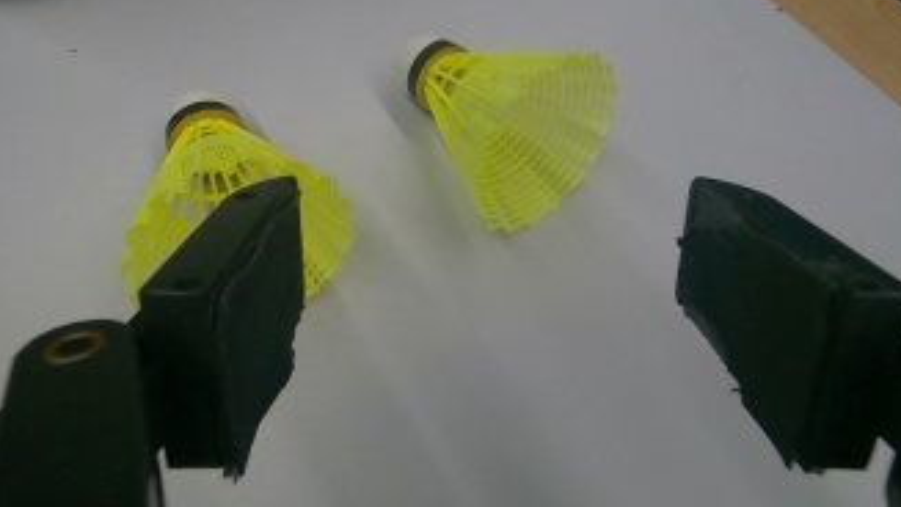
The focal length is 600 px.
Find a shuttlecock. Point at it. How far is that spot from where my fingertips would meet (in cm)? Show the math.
Where the fingertips would meet: at (487, 210), depth: about 11.2 cm
Shuttlecock: at (533, 114), depth: about 21.7 cm
Forward = object depth - fingertip depth = 21.7 - 11.2 = 10.5 cm
Right of the fingertips: about 2.5 cm
Down from the fingertips: about -2.9 cm
Distance = sqrt(forward^2 + right^2 + down^2) = sqrt(10.5^2 + 2.5^2 + (-2.9)^2) = 11.2 cm
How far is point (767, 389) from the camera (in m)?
0.080
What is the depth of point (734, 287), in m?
0.087
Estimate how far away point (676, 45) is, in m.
0.272
